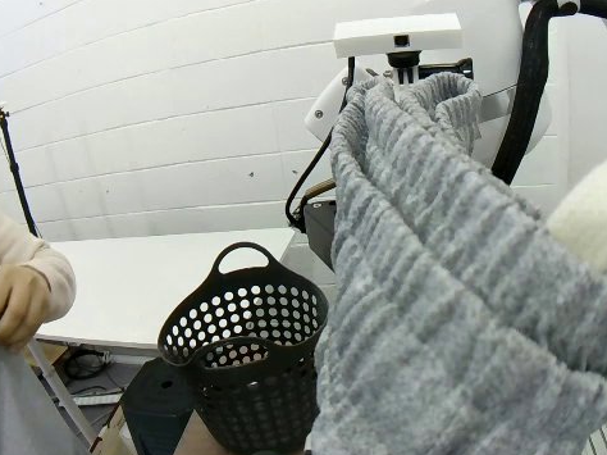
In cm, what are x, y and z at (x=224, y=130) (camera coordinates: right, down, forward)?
(-29.6, -36.5, 169.3)

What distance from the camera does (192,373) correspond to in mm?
553

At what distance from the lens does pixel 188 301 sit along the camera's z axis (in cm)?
70.0

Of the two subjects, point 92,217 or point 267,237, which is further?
point 92,217

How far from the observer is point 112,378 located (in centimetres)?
217.5

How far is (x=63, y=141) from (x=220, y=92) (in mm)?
776

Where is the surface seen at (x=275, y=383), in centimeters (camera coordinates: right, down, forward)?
(-3.7, 20.1, 57.4)

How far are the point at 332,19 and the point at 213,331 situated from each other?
1198mm

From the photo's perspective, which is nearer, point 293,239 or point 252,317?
point 252,317

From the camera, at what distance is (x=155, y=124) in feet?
5.674

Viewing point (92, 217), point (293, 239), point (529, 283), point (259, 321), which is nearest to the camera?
point (529, 283)

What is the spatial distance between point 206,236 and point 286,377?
2.934 feet

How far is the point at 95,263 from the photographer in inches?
53.60

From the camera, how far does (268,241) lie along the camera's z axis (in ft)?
4.306

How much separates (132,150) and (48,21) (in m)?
0.711

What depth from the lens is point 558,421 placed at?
0.193ft

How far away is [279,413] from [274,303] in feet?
0.701

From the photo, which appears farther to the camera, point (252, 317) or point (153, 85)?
point (153, 85)

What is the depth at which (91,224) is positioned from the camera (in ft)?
6.412

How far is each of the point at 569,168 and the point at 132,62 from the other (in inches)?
66.61

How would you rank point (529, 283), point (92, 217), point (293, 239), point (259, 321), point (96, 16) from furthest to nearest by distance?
point (92, 217)
point (96, 16)
point (293, 239)
point (259, 321)
point (529, 283)

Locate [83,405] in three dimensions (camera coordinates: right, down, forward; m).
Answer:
(-1.111, 0.873, 2.020)

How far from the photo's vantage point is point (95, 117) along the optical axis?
1.759 metres
